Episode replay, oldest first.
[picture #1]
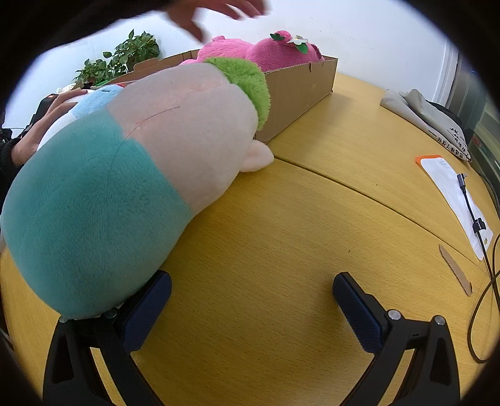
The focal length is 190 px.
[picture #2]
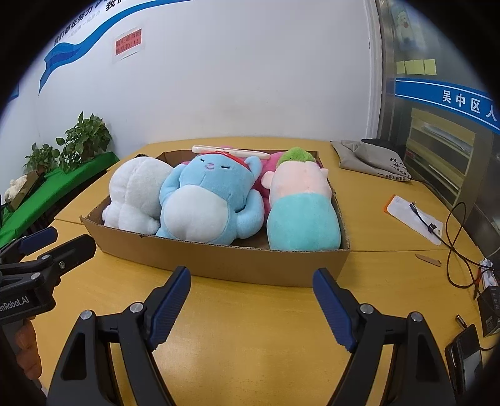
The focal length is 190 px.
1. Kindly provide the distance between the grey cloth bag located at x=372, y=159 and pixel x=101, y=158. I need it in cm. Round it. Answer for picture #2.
155 centimetres
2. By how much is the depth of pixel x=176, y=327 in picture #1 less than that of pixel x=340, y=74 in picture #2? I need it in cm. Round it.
60 centimetres
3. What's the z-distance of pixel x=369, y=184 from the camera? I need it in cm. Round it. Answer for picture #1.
17 centimetres
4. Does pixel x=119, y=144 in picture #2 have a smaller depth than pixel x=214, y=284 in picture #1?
No
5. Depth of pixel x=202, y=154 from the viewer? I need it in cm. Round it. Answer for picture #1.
7 centimetres
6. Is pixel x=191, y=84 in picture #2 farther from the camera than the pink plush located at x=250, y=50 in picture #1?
Yes
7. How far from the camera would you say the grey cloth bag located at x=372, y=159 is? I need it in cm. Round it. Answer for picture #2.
58 centimetres
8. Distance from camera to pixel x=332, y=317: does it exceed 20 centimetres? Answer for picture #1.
No
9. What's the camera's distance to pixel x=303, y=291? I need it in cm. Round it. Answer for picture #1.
11 centimetres
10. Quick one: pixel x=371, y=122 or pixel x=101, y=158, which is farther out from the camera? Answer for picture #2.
Pixel x=101, y=158
